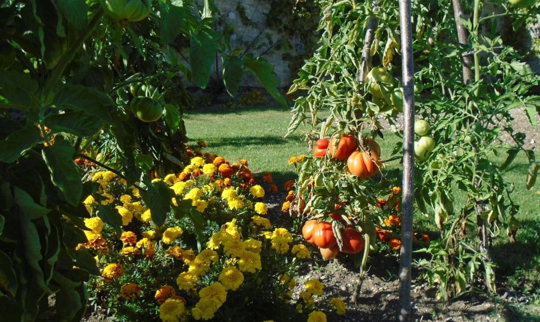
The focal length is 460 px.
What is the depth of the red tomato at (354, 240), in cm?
198.7
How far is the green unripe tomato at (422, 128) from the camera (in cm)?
167.2
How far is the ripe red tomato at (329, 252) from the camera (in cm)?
205.7
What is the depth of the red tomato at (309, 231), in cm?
206.6
